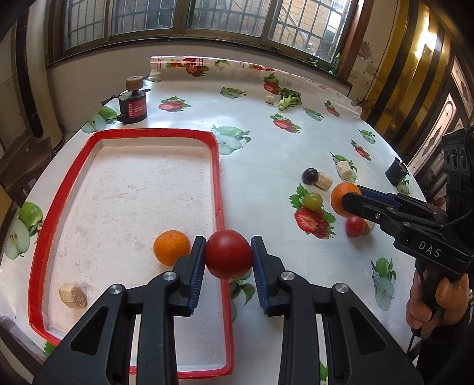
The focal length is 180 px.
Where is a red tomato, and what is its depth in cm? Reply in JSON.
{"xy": [229, 258], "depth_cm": 10.4}
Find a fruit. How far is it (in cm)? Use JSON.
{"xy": [313, 201], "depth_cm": 23.2}
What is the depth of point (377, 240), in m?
0.23
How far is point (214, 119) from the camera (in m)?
0.35
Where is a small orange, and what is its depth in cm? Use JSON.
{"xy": [171, 245], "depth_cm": 14.8}
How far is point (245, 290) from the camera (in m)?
0.16
